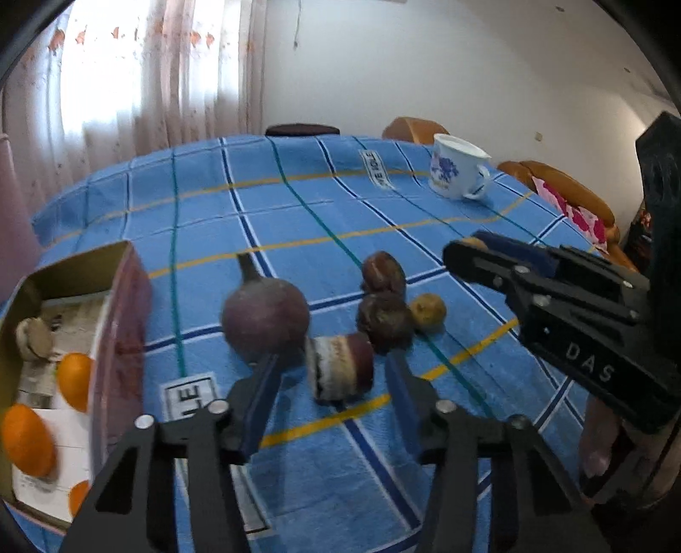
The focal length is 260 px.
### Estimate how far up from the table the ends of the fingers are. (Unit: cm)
Approx. 2.0 cm.

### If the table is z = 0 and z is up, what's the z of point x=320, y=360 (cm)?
Approx. 2.9 cm.

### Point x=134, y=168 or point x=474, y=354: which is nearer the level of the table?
Point x=474, y=354.

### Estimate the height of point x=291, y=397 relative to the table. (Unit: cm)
Approx. 0.0 cm.

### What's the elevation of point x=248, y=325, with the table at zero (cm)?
Approx. 3.5 cm.

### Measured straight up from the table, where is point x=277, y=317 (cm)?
Approx. 3.7 cm.

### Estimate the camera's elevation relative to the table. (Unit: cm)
Approx. 13.4 cm.

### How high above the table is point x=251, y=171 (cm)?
Approx. 2.0 cm.

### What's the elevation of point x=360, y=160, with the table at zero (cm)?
Approx. 2.7 cm.

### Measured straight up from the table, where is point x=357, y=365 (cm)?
Approx. 2.8 cm.

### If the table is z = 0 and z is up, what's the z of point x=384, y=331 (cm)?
Approx. 1.7 cm.

